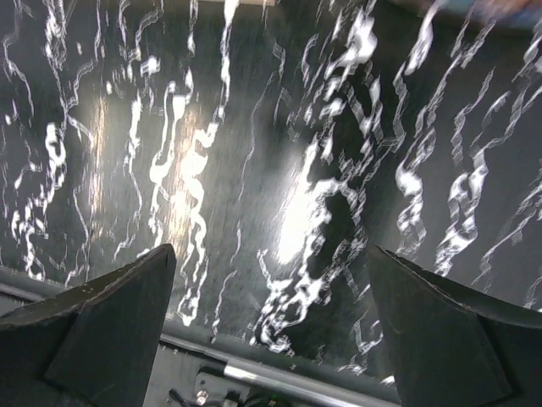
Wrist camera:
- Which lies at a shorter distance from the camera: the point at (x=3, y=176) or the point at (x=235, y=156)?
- the point at (x=235, y=156)
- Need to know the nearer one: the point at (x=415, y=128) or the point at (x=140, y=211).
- the point at (x=415, y=128)
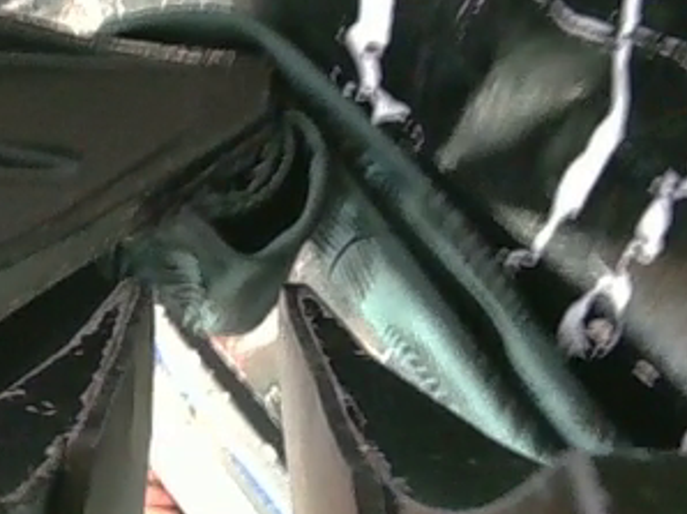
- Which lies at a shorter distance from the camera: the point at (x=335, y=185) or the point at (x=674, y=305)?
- the point at (x=674, y=305)
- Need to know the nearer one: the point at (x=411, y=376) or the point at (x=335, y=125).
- the point at (x=335, y=125)
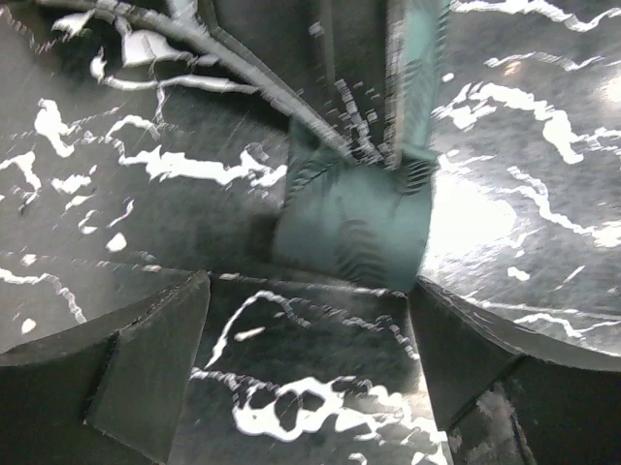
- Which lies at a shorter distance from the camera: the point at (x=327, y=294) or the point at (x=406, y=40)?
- the point at (x=406, y=40)
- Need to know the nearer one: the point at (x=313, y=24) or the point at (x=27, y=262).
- the point at (x=313, y=24)
